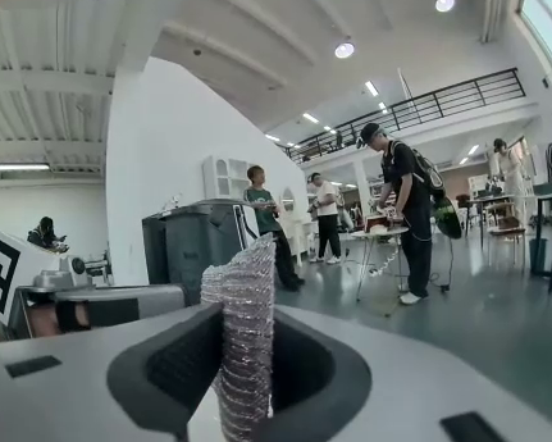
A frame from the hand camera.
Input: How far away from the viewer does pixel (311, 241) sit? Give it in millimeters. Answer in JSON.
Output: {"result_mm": 4271}
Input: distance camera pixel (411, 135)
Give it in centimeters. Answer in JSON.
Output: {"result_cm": 445.3}
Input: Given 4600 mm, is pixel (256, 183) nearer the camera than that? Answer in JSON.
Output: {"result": true}
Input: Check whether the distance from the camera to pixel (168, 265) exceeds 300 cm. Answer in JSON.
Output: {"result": false}
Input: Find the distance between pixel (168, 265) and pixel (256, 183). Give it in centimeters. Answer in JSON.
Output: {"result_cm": 154.0}
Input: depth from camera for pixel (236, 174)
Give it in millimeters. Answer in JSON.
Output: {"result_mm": 2811}
